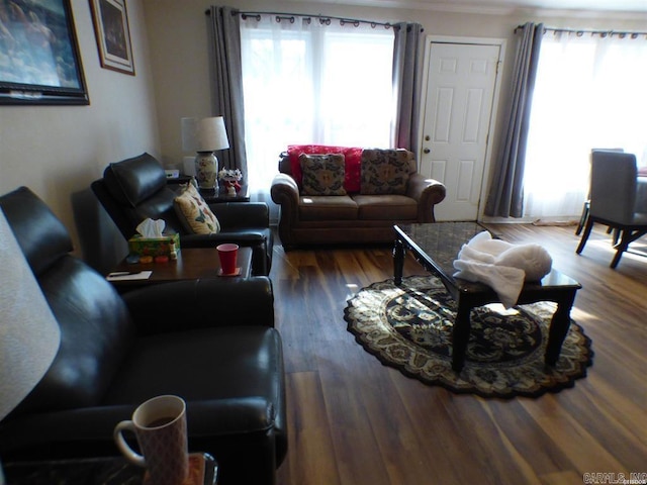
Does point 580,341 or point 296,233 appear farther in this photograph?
point 296,233

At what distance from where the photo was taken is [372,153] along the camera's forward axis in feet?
13.0

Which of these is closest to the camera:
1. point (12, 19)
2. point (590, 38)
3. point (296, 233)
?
point (12, 19)

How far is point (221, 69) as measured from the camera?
3.77 meters

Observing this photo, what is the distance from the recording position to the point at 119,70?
2.82m

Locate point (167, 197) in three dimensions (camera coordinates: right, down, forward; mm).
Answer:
(-1021, -294, 2469)

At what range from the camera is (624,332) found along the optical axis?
231 cm

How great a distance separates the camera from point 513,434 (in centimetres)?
159

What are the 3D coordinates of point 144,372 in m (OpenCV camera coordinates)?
(-0.58, 0.42, 1.22)

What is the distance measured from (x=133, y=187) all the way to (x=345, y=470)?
5.66 feet

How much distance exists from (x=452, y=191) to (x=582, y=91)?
1818mm

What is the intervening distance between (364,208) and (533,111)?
250 centimetres

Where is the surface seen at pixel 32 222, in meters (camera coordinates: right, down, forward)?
(-0.85, -0.06, 1.11)

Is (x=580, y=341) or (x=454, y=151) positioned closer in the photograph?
(x=580, y=341)

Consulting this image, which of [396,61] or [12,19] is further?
[396,61]

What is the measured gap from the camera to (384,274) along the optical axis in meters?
3.16

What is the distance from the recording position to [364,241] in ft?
12.1

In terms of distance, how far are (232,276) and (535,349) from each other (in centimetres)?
173

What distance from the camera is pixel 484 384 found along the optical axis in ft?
6.12

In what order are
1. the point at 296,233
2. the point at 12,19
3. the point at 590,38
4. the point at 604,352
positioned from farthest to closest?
the point at 590,38
the point at 296,233
the point at 604,352
the point at 12,19

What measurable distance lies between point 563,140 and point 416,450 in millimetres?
4411

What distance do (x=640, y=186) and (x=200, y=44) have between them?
4.28 meters

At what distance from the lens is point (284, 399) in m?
1.17
